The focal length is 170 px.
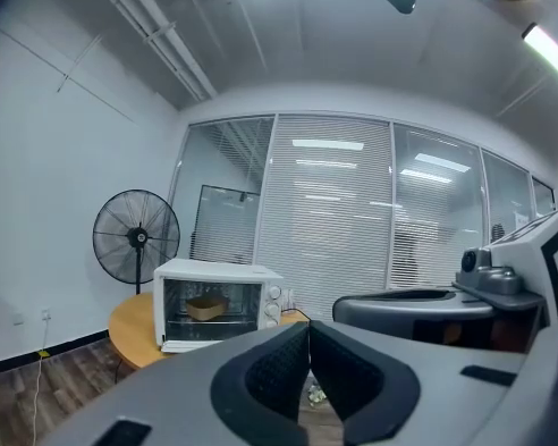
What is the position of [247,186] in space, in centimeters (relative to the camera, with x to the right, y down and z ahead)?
(-28.3, -32.7, 154.0)

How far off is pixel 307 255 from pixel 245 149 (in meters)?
1.156

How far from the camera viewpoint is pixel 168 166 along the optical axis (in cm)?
178.6

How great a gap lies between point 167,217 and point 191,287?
1.165 m

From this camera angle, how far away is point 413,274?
105.4cm

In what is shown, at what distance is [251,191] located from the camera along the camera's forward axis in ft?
5.002

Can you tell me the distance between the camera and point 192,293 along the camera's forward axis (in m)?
0.693

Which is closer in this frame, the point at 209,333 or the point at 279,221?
the point at 209,333

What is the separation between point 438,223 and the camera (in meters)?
1.047

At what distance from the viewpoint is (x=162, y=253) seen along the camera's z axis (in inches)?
59.95

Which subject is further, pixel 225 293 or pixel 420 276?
pixel 420 276

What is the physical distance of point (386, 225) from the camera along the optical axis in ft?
3.821

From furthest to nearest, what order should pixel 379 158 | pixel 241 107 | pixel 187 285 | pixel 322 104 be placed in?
pixel 241 107, pixel 322 104, pixel 379 158, pixel 187 285

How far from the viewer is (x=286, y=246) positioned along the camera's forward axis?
52.80 inches

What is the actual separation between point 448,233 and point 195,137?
269.8 cm

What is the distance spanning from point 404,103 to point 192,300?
7.271 ft

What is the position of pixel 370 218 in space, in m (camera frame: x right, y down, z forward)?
(0.701, -0.041, 1.205)

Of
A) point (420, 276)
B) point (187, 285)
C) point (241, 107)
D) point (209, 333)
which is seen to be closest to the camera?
point (209, 333)

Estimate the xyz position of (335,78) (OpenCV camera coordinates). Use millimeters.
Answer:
(533, -1522, 1438)

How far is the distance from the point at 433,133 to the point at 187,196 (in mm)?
2520

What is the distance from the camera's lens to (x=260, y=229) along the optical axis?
4.646 ft

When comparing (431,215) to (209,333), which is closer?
(209,333)

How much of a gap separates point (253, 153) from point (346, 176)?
2.870 feet
